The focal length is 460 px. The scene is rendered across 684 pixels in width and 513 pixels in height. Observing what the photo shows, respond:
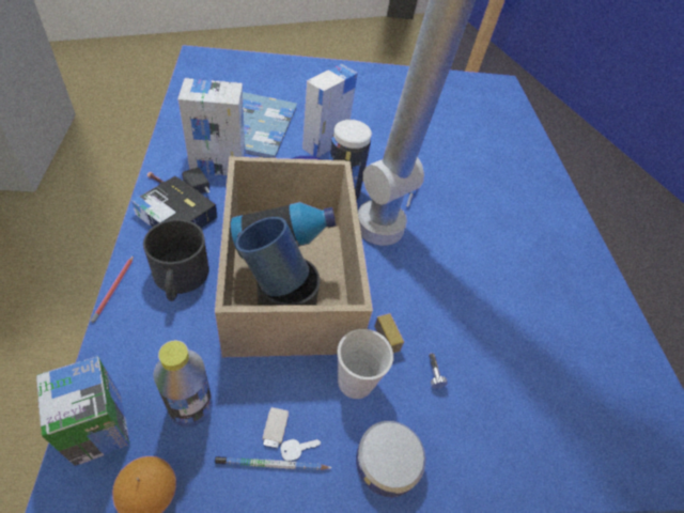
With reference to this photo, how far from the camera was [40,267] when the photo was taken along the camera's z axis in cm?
173.9

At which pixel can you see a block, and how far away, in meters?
(389, 331), 0.692 meters

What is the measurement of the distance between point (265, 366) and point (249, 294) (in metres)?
0.125

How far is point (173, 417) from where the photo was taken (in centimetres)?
58.2

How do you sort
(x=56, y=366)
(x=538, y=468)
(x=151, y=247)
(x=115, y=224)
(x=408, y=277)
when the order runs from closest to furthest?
(x=538, y=468) → (x=151, y=247) → (x=408, y=277) → (x=56, y=366) → (x=115, y=224)

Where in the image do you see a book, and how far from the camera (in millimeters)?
(265, 124), 1006 millimeters

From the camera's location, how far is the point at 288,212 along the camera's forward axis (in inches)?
26.65

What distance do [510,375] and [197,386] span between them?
45.7 cm

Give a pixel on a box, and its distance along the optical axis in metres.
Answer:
(174, 204), 0.796 metres

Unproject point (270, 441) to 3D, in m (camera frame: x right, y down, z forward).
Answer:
(-0.091, 0.238, 0.596)

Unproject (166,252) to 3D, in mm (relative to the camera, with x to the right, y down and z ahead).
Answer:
(-288, -6, 760)

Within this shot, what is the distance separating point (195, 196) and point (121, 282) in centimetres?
19.3

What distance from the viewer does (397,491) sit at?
21.77 inches

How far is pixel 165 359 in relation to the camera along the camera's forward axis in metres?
0.498

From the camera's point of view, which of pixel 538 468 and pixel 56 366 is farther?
pixel 56 366

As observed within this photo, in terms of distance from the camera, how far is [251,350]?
25.91 inches

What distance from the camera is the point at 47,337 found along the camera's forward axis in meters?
1.571

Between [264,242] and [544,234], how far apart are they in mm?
572

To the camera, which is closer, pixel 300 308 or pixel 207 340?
pixel 300 308

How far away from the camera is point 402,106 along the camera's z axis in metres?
0.649

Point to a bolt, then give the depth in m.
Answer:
[437, 377], 0.664 m
